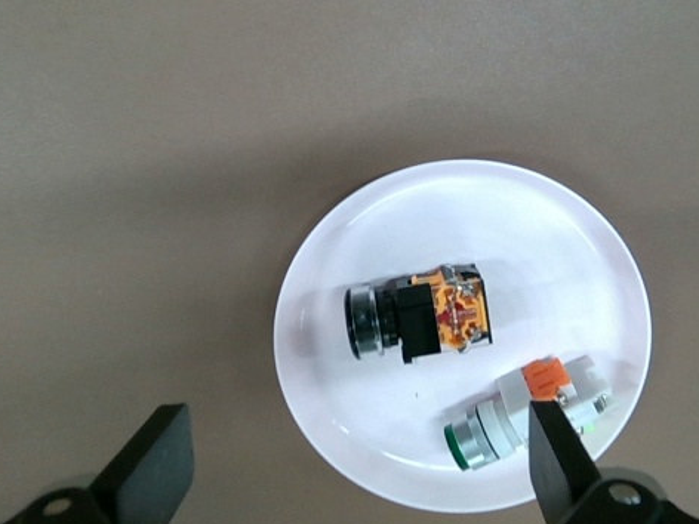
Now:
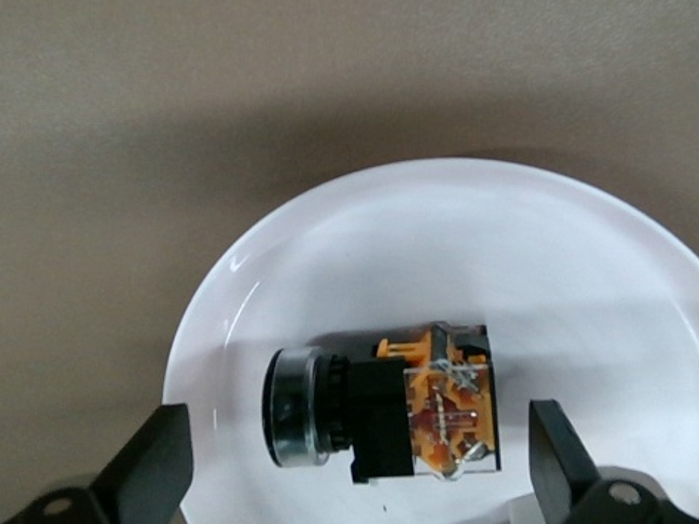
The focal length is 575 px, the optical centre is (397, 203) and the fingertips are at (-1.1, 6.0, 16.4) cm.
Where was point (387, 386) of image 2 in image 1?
[422, 298]
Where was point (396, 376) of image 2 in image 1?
[426, 293]
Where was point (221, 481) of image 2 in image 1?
[309, 382]
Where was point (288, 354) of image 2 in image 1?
[355, 290]
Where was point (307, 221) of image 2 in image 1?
[357, 209]
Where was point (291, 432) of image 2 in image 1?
[365, 333]
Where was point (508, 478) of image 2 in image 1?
[497, 351]
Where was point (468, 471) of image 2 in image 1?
[473, 347]
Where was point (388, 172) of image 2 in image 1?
[407, 173]
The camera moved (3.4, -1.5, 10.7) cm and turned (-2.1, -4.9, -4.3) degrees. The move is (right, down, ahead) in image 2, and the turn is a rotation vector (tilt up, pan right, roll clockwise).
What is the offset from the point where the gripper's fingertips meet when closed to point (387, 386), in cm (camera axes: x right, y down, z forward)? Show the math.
Match in image 1: (422, 298)
Lens distortion: small
Without the rotation = (422, 298) rotated by (2.1, 4.9, 4.3) degrees = (465, 281)
Shift in y = 281 - 386 = -105 px
Pixels from centre = 281 - 203 = 78 px
Depth = (focal length * move down - pixels from centre * move ahead) / shift = (575 * (-1.5) - 78 * 10.7) / (-105) = (-862.5 - 834.6) / (-105) = -1697.1 / (-105) = 16.2 cm
Right of the camera = (x - centre x) * depth / focal length = (387 - 397) * 16.2 / 575 = -0.3 cm
Down from the camera = (y - centre y) * depth / focal length = (386 - 203) * 16.2 / 575 = 5.2 cm
From the fingertips = (right, down, depth) - fingertips = (-0.3, 5.2, 16.2) - (-1.1, 6.0, 16.4) = (0.8, -0.8, -0.2) cm
Between the fingers? yes
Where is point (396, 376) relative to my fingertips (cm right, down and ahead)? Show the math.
Match in image 1: (426, 293)
Lens distortion: small
Without the rotation = (426, 293) rotated by (2.1, 4.9, 4.3) degrees = (469, 276)
Shift in y = 276 - 376 = -100 px
Pixels from centre = 276 - 203 = 73 px
Depth = (focal length * move down - pixels from centre * move ahead) / shift = (575 * (-1.5) - 73 * 10.7) / (-100) = (-862.5 - 781.1) / (-100) = -1643.6 / (-100) = 16.4 cm
Right of the camera = (x - centre x) * depth / focal length = (396 - 397) * 16.4 / 575 = 0.0 cm
Down from the camera = (y - centre y) * depth / focal length = (376 - 203) * 16.4 / 575 = 4.9 cm
From the fingertips = (right, down, depth) - fingertips = (0.0, 4.9, 16.4) - (-1.1, 6.0, 16.4) = (1.1, -1.1, 0.0) cm
Between the fingers? yes
